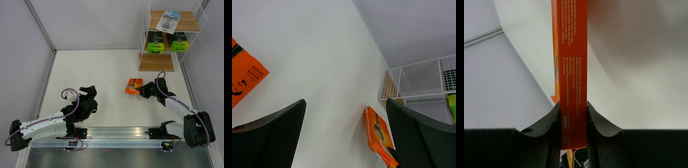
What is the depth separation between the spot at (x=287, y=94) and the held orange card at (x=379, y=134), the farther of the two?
around 4.3 inches
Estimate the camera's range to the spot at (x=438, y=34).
around 22.7 inches
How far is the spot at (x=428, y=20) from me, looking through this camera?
around 21.6 inches
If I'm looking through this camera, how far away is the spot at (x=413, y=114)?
around 3.8 inches
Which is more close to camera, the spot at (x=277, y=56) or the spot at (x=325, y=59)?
the spot at (x=277, y=56)
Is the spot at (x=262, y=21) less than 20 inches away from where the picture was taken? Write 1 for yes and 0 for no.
1
